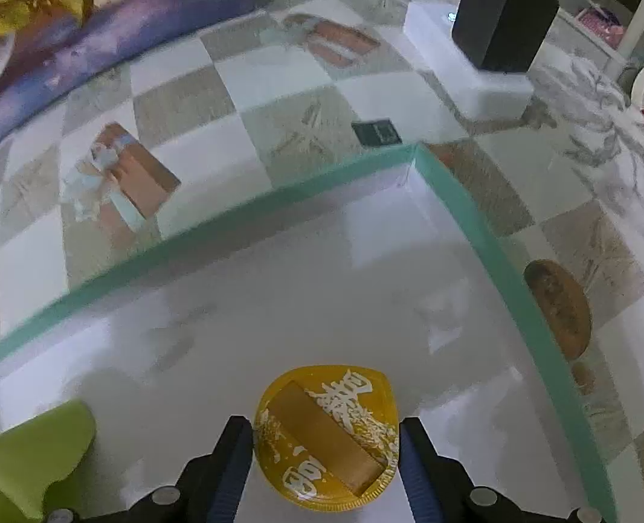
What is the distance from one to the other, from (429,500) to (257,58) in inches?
10.68

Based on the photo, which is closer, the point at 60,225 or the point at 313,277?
the point at 313,277

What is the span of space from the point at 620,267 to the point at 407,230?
0.137m

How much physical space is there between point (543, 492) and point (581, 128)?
9.87 inches

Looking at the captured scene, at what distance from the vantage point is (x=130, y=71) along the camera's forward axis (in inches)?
9.81

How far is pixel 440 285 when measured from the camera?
6.38 inches

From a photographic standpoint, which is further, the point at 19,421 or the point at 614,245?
the point at 614,245

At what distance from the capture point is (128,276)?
14.9cm

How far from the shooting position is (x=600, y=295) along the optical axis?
0.538 feet

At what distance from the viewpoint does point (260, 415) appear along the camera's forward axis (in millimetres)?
115

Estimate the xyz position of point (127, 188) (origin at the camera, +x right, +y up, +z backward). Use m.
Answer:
(-0.112, 0.047, -0.193)

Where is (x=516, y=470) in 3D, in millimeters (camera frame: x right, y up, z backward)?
(86, -87, -127)

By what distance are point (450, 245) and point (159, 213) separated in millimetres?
148

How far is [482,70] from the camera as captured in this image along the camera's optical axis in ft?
0.637

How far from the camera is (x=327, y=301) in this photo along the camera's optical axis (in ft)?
0.526

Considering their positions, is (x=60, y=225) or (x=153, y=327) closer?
(x=153, y=327)

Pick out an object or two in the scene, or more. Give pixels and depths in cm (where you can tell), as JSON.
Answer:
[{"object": "box floor", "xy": [253, 325], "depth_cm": 15.7}, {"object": "round yellow packet", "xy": [325, 439], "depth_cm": 10.8}, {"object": "black adapter", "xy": [501, 17]}]

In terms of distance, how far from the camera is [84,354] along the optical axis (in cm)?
15.2
